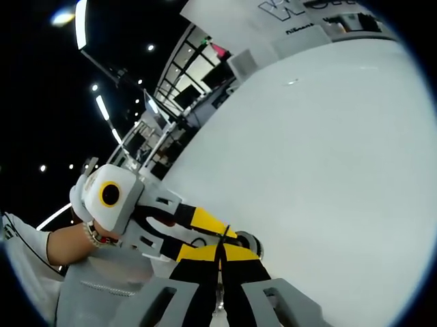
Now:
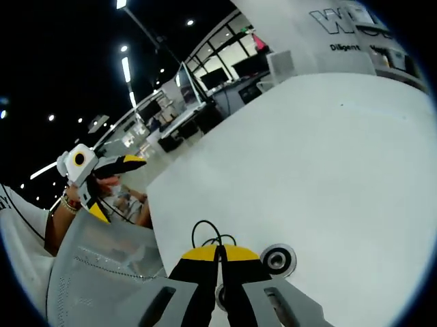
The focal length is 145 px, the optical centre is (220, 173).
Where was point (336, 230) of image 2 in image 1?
[306, 202]
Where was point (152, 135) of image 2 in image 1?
[143, 166]
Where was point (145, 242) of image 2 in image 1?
[141, 261]
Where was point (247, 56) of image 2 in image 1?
[213, 67]
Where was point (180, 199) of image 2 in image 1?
hidden
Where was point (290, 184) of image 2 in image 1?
[251, 170]
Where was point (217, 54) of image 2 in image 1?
[185, 72]
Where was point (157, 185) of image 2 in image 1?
hidden
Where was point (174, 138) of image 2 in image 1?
[165, 165]
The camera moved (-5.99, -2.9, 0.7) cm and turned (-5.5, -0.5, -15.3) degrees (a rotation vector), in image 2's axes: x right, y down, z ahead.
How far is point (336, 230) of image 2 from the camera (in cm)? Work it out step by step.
Match in image 1: (306, 202)
Lens distortion: too large to triangulate
Depth by eye ≈ 12.0 cm
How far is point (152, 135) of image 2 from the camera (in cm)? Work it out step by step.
Match in image 1: (143, 166)
Lens distortion: too large to triangulate
Depth by eye ≈ 333.3 cm
